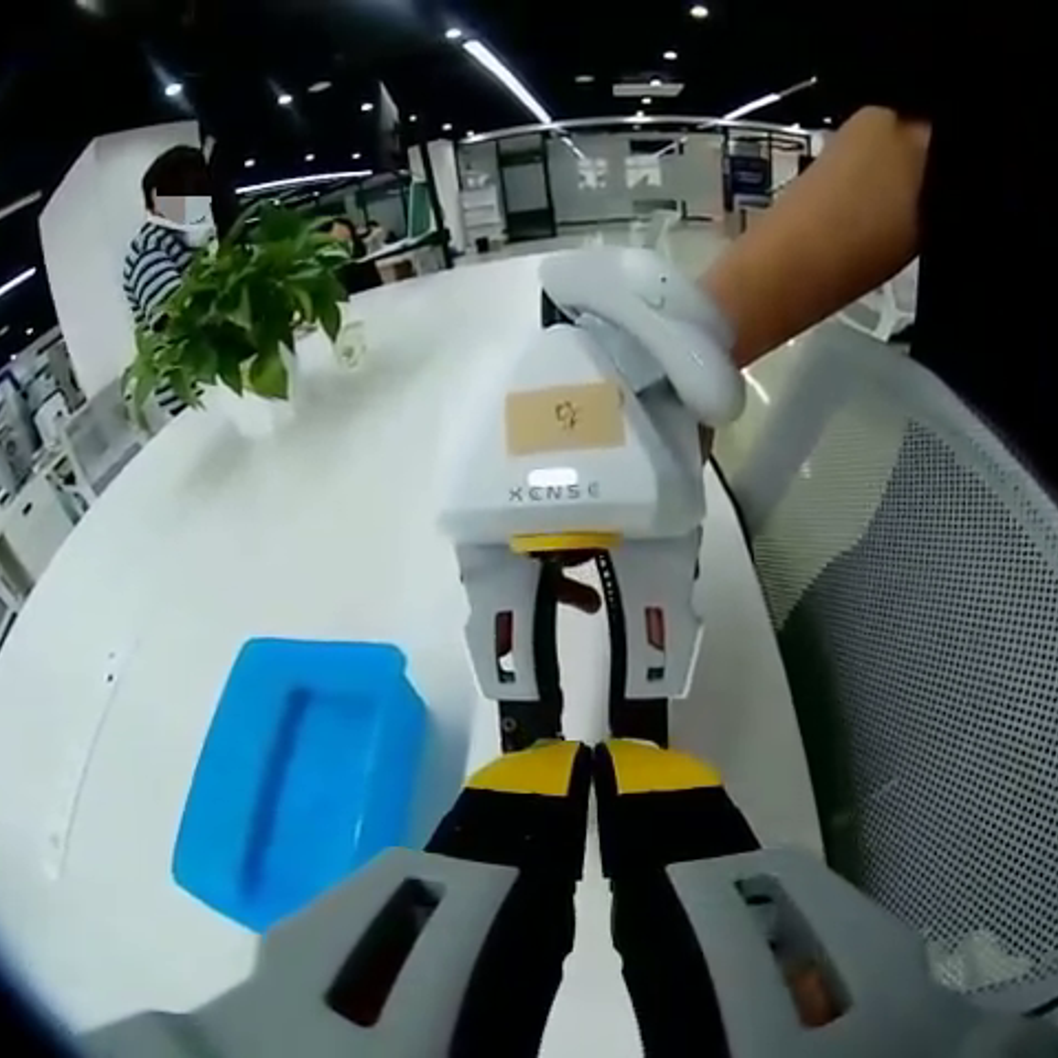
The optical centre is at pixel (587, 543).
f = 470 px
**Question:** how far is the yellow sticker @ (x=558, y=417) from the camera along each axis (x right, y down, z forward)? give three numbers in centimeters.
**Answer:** (-0.7, -2.4, 9.8)

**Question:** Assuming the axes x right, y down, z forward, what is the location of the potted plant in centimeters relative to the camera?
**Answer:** (-40.5, -30.9, 42.1)

